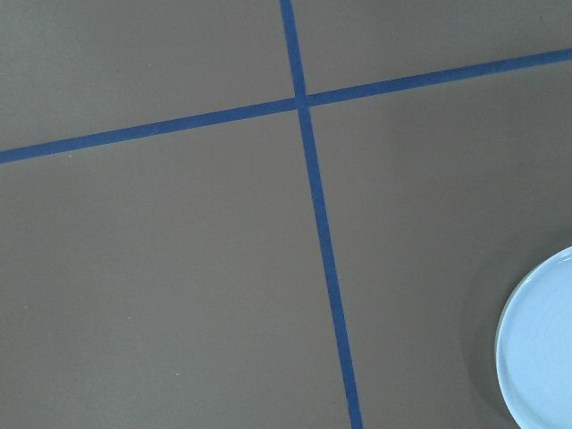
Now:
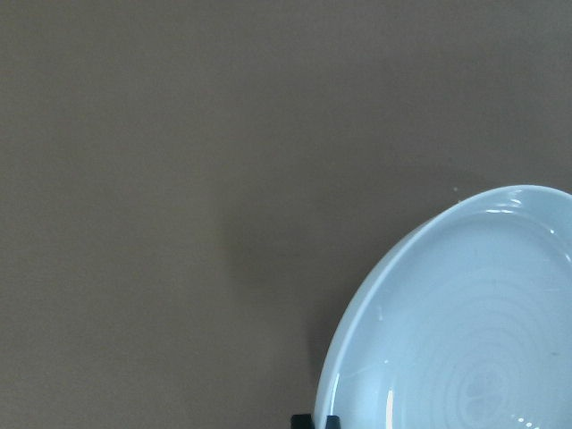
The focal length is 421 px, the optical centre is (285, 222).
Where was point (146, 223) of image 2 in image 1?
[440, 236]
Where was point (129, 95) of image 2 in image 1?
[435, 179]
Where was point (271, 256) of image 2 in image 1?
[497, 255]
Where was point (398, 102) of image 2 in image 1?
[568, 178]
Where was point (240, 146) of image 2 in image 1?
[484, 201]
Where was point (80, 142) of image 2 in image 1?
[414, 200]
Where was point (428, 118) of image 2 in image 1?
out of view
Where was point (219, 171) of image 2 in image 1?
[474, 213]
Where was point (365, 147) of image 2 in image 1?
[549, 202]
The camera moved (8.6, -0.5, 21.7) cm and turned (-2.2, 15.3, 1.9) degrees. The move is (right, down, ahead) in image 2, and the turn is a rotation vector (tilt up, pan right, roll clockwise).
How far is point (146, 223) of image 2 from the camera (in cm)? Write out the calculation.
Same point in image 1: (440, 236)
Lens distortion: small
Without the rotation = (440, 236) rotated by (2.2, -15.3, -1.9) degrees = (321, 216)
Disparity in x = 321 − 146 = 175 px
Pixels from centre = 321 − 285 = 36 px
Depth = (focal length × move right − pixels from centre × move ahead) / disparity = (421 × 8.6 − 36 × 21.7) / 175 = (3620.6 − 781.2) / 175 = 2839.4 / 175 = 16.2 cm
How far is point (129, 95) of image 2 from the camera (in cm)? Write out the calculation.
Same point in image 1: (435, 179)
Lens distortion: small
Without the rotation = (435, 179) rotated by (2.2, -15.3, -1.9) degrees = (315, 162)
Disparity in x = 315 − 129 = 186 px
Pixels from centre = 315 − 285 = 30 px
Depth = (focal length × move right − pixels from centre × move ahead) / disparity = (421 × 8.6 − 30 × 21.7) / 186 = (3620.6 − 651) / 186 = 2969.6 / 186 = 16.0 cm
